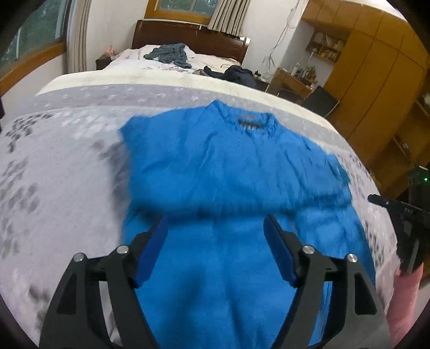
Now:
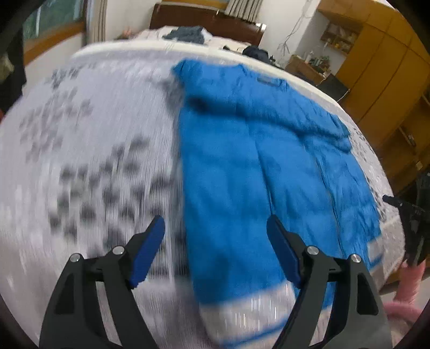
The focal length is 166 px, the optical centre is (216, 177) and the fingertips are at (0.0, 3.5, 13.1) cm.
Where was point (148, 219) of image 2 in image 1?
out of view
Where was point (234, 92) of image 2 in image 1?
[198, 176]
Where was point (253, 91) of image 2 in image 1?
[228, 157]
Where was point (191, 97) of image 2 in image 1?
[134, 203]
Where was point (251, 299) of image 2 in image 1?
out of view
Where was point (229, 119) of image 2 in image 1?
[188, 227]
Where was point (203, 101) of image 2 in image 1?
[150, 210]
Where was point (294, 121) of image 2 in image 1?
[284, 202]
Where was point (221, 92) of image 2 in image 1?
[177, 185]
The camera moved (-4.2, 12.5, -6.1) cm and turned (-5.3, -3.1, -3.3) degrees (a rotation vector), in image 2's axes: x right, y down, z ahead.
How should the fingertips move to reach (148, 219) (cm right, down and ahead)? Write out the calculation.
Match in image 1: out of view, so can't triangulate
Depth ≈ 15.1 cm
Right of the camera ≈ -6.8 cm
Down from the camera ≈ 4.2 cm
Offset = (right, down, depth) − fingertips = (-6.8, 4.2, 15.1) − (0.0, 3.5, 13.1) = (-6.8, 0.7, 2.0) cm
Is that point where the fingertips would close? no
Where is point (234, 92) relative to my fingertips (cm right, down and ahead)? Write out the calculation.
Match in image 1: (198, 176)
Lens distortion: too large to triangulate
Depth ≈ 24.8 cm
Right of the camera ≈ 3.0 cm
Down from the camera ≈ -14.1 cm
Offset = (right, down, depth) − fingertips = (3.0, -14.1, 24.8) − (0.0, 3.5, 13.1) = (3.0, -17.6, 11.7) cm
Is that point where the fingertips would close? no
